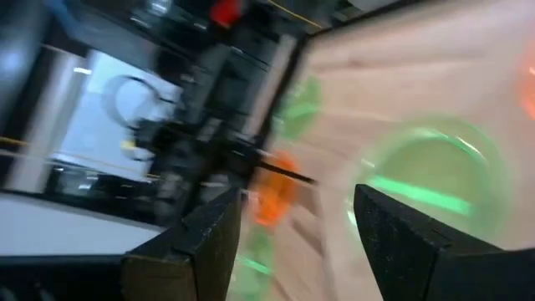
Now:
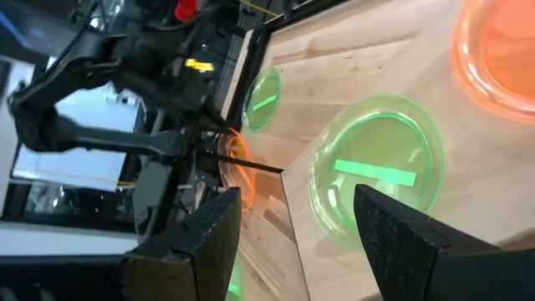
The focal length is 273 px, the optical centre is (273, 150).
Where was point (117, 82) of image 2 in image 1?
moved
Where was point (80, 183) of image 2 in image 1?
[111, 171]
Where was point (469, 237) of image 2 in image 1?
on the gripper
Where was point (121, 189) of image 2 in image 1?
[150, 181]
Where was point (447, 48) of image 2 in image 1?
[519, 72]
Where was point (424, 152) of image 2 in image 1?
[482, 179]
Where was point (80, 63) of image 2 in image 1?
moved
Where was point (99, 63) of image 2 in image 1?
moved
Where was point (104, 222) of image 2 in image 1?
[129, 211]
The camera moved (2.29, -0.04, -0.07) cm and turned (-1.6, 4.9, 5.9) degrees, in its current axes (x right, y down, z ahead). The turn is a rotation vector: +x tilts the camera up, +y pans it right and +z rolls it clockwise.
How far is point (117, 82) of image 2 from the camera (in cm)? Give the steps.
Match in image 1: it moved, so can't triangulate
Depth by eye ≈ 42.9 cm
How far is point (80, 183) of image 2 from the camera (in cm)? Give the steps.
Match in image 1: (111, 171)
Lens distortion: small
Without the rotation = (111, 171) rotated by (1.6, -4.9, -5.9) degrees = (81, 183)
Shift in x = 81 - 80 = 1 px, too small to triangulate
Depth by eye ≈ 284.9 cm
